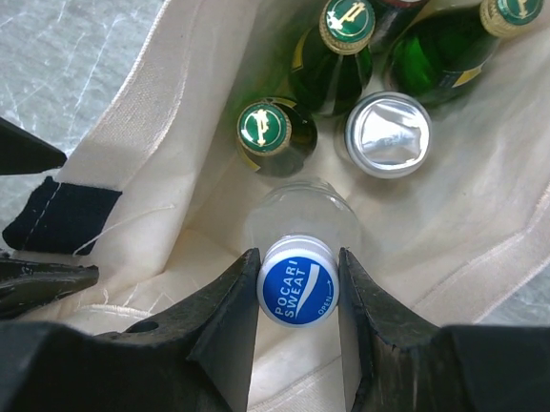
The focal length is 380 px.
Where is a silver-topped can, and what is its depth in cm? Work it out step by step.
Location: (388, 127)
Edges: (344, 135), (431, 135)
Span in pixels = 431 − 344 = 87 px
Physical span ≈ 5.5 cm
Depth = focal length × physical span ÷ span in pixels = 380 × 5.5 ÷ 87 = 24.0 cm
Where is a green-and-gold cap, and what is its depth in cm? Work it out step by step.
Location: (348, 15)
Edges: (319, 23), (374, 23)
Span in pixels = 374 − 319 = 55 px
Physical span ≈ 2.8 cm
Depth = focal length × physical span ÷ span in pixels = 380 × 2.8 ÷ 55 = 19.3 cm
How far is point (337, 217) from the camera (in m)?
0.178
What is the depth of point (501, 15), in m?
0.193
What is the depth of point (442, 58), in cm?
25.8
